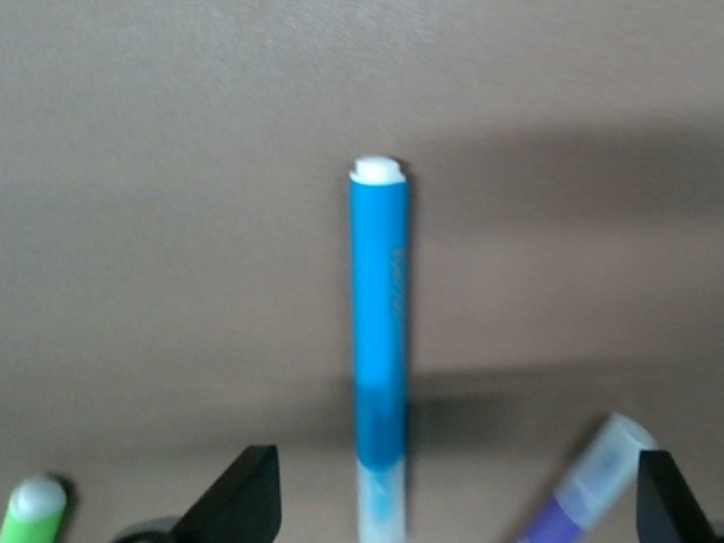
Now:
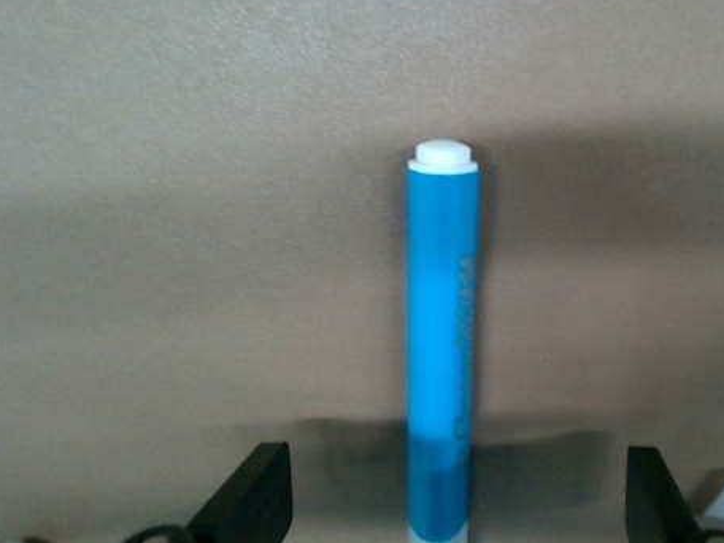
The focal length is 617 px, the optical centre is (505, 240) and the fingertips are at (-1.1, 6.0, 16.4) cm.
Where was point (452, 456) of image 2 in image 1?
[390, 405]
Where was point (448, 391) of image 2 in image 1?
[385, 354]
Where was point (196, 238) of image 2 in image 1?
[184, 232]
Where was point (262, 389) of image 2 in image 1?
[239, 353]
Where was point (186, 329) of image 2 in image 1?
[176, 304]
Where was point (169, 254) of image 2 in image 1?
[162, 245]
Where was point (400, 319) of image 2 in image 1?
[349, 297]
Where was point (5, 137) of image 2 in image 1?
[30, 150]
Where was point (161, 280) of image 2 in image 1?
[156, 265]
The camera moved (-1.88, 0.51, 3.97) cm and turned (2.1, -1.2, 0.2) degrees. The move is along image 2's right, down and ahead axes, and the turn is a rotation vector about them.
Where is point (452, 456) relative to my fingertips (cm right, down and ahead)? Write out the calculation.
In image 1: (390, 405)
Lens distortion: small
With the camera's turn undone = (390, 405) rotated by (-2.1, 1.2, -0.2) degrees = (403, 429)
Parallax in x = 403 - 452 = -49 px
Pixels from centre = 403 - 505 = -102 px
Depth = (focal length * move right - pixels from centre * move ahead) / parallax = (617 * (-1.88) - (-102) * 3.97) / (-49) = (-1159.96 - (-404.94)) / (-49) = -755.02 / (-49) = 15.4 cm
Right of the camera = (x - centre x) * depth / focal length = (452 - 505) * 15.4 / 617 = -1.3 cm
Down from the camera = (y - centre y) * depth / focal length = (456 - 240) * 15.4 / 617 = 5.4 cm
From the fingertips = (right, down, depth) - fingertips = (-1.3, 5.4, 15.4) - (-1.1, 6.0, 16.4) = (-0.2, -0.6, -1.0) cm
Between the fingers? yes
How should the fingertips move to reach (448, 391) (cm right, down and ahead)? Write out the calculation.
In image 1: (385, 354)
Lens distortion: small
With the camera's turn undone = (385, 354) rotated by (-2.1, 1.2, -0.2) degrees = (398, 377)
Parallax in x = 398 - 448 = -50 px
Pixels from centre = 398 - 505 = -107 px
Depth = (focal length * move right - pixels from centre * move ahead) / parallax = (617 * (-1.88) - (-107) * 3.97) / (-50) = (-1159.96 - (-424.79)) / (-50) = -735.17 / (-50) = 14.7 cm
Right of the camera = (x - centre x) * depth / focal length = (448 - 505) * 14.7 / 617 = -1.4 cm
Down from the camera = (y - centre y) * depth / focal length = (391 - 240) * 14.7 / 617 = 3.6 cm
From the fingertips = (right, down, depth) - fingertips = (-1.4, 3.6, 14.7) - (-1.1, 6.0, 16.4) = (-0.3, -2.4, -1.7) cm
Between the fingers? no
